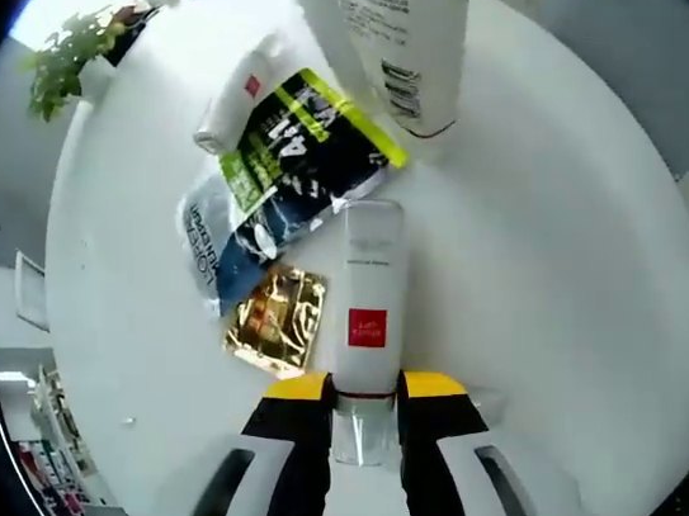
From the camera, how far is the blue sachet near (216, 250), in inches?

The depth is 6.7 in.

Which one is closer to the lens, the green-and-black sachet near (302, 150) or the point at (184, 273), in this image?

It's the green-and-black sachet near (302, 150).

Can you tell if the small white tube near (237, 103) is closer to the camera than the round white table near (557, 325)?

No

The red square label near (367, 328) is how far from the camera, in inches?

Roughly 4.1 in.

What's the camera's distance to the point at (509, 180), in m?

Depth: 0.122 m.

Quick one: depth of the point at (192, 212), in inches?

Its depth is about 7.3 in.

